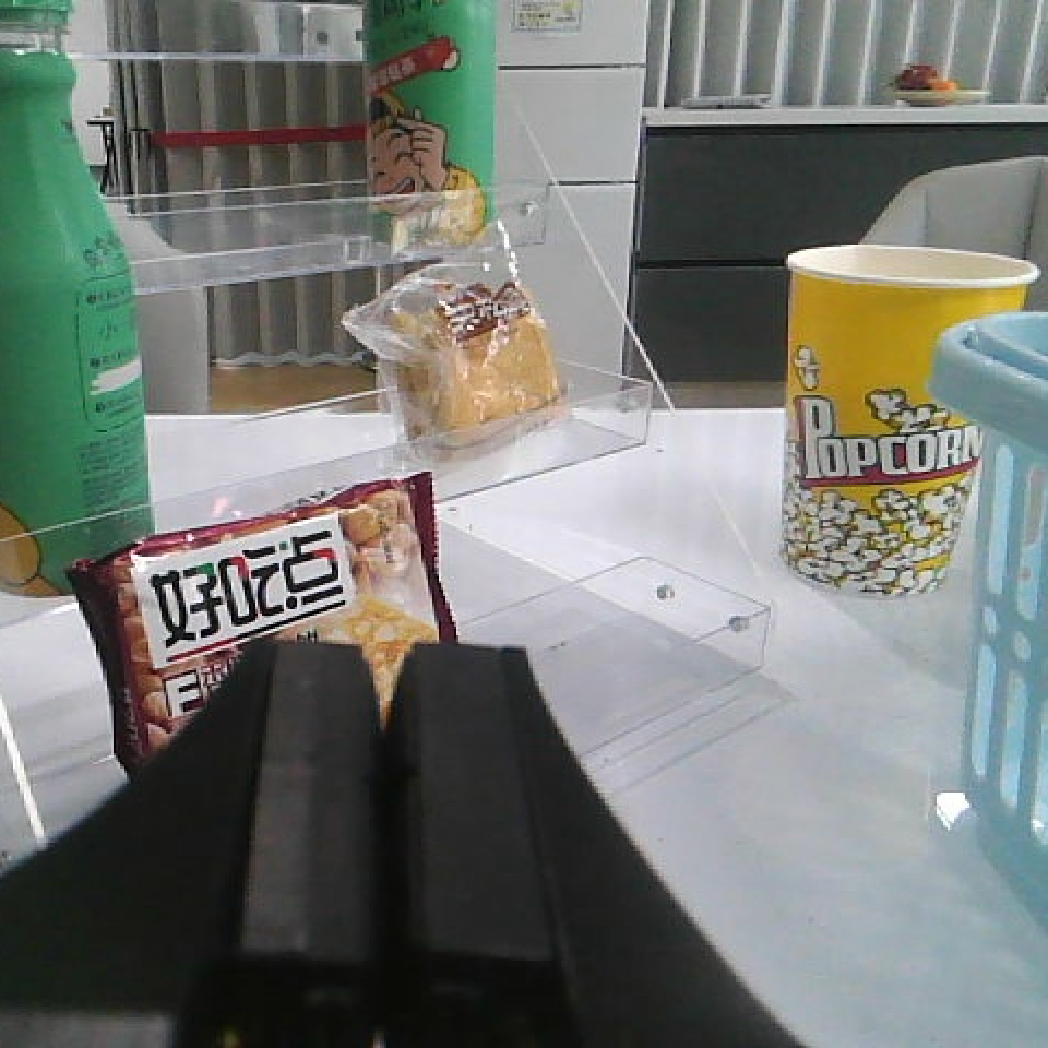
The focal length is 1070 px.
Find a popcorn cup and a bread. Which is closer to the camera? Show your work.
Popcorn cup: at (894, 418), depth ≈ 54.6 cm
Bread: at (472, 361), depth ≈ 48.0 cm
Comparison: 48.0 < 54.6
Closer to the camera: bread
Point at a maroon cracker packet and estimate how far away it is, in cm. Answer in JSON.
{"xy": [267, 614], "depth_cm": 36.7}
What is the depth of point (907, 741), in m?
0.464
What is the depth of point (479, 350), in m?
0.482
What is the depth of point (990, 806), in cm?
39.0
